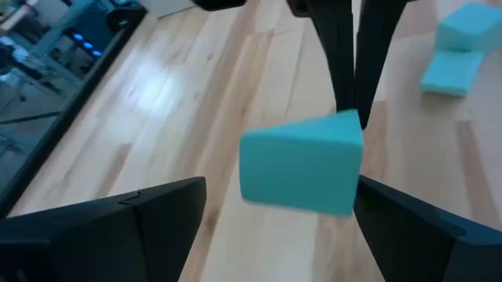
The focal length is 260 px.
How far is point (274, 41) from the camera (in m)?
0.329
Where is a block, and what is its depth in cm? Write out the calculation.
Position in the image: (300, 157)
Edges: (240, 163), (361, 163)
Size in pixels = 361 - 240 = 121 px
True size ≈ 4.2 cm
Depth = focal length × true size / size in pixels = 260 × 4.2 / 121 = 9.0 cm
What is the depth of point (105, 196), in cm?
31.4
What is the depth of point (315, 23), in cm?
11.0
